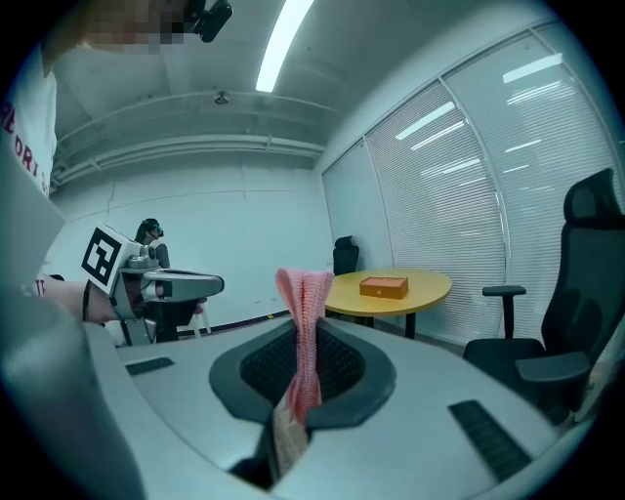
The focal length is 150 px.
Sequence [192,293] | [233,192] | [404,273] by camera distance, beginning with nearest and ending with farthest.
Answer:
[192,293] → [404,273] → [233,192]

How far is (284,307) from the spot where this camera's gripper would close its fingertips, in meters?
2.521

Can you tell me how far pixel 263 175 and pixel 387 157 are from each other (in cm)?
193.0

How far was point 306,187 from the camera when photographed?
102.66 inches

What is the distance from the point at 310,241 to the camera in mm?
2566

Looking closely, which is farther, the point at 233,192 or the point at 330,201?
the point at 330,201

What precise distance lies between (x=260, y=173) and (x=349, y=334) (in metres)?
2.739

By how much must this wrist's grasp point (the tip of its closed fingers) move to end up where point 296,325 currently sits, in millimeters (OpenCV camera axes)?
(-3, -1, -18)

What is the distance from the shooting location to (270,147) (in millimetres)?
2039

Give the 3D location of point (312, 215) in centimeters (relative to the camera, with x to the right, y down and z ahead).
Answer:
(3.3, -54.1, 261.2)

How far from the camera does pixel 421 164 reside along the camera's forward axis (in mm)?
1102

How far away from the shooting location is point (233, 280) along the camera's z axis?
208.4cm

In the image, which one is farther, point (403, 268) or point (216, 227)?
point (216, 227)

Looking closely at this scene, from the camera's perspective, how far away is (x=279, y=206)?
2411 millimetres

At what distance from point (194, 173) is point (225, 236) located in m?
1.208

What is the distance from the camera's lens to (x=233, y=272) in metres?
2.091

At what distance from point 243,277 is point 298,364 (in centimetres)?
233.9

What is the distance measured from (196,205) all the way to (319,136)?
2481mm

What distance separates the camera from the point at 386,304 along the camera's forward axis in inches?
25.90

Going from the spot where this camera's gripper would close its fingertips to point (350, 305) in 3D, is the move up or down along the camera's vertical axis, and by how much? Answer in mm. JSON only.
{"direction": "down", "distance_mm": 259}

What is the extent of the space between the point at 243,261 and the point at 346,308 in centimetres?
190.3

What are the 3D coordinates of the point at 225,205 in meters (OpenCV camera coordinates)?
(-1.348, -0.625, 2.082)

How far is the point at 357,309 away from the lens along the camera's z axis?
2.174 ft

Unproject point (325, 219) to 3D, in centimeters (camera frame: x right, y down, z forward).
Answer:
(26.9, -48.5, 269.2)

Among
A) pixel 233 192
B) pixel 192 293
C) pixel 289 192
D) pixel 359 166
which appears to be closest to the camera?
pixel 192 293

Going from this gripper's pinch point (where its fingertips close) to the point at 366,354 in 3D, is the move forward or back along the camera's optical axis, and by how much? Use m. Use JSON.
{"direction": "back", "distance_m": 0.048}

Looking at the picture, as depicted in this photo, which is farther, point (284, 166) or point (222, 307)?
point (284, 166)
